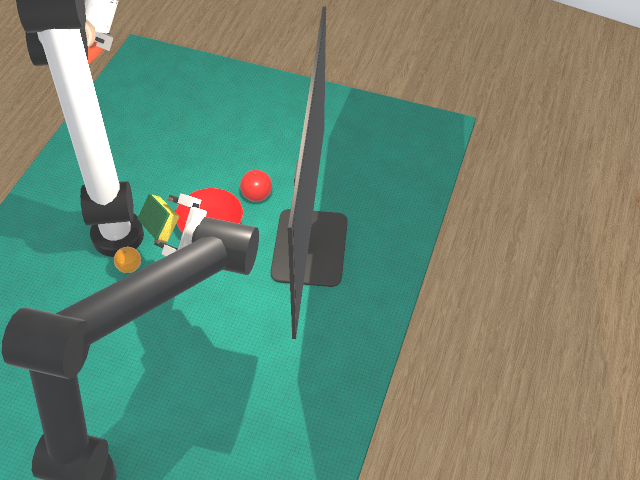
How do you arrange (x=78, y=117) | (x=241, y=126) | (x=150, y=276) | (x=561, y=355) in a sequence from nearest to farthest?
1. (x=150, y=276)
2. (x=78, y=117)
3. (x=241, y=126)
4. (x=561, y=355)

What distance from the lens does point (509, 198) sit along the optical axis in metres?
2.979

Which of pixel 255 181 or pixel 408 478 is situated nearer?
pixel 255 181

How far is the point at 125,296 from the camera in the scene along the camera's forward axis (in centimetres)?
139.2

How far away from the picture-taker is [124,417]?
1.684 m

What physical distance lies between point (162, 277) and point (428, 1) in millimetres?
2640

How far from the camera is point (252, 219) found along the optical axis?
200.5cm

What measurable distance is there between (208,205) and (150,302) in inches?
24.73

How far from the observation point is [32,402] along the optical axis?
1703 mm

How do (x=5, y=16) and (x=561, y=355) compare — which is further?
(x=5, y=16)

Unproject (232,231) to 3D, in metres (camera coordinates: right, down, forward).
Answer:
(-0.170, -0.016, 1.559)

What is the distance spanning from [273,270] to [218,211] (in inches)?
9.20

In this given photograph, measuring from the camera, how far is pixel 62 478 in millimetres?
1472

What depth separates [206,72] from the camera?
7.647 ft

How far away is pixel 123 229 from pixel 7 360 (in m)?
0.648

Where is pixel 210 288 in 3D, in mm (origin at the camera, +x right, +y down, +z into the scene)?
(-256, 114, 1880)

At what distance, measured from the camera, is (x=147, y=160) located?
2122mm
